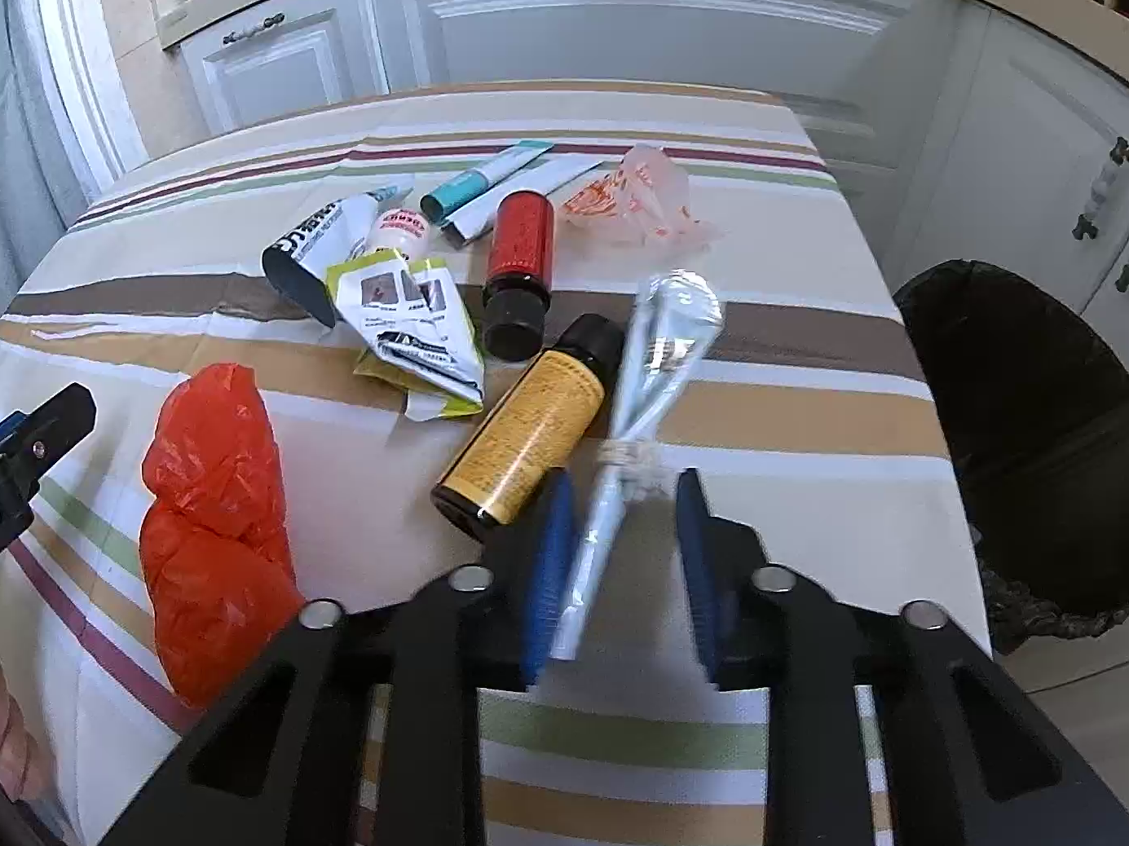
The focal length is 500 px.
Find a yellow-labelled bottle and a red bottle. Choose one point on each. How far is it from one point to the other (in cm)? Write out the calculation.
Yellow-labelled bottle: pixel (535, 429), depth ~ 12.0 cm
Red bottle: pixel (522, 250), depth ~ 16.7 cm
Offset across the image ~ 5.6 cm
Depth offset = 16.7 - 12.0 = 4.7 cm
Straight-line distance = sqrt(offset across the image**2 + depth offset**2) = sqrt(5.6**2 + 4.7**2) = 7.3 cm
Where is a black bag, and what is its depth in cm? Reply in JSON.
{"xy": [1047, 422], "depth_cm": 31.5}
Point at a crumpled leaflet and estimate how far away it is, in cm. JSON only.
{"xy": [416, 332], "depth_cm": 13.7}
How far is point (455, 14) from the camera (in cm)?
51.8
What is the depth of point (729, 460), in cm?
13.8
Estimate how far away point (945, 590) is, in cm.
10.8
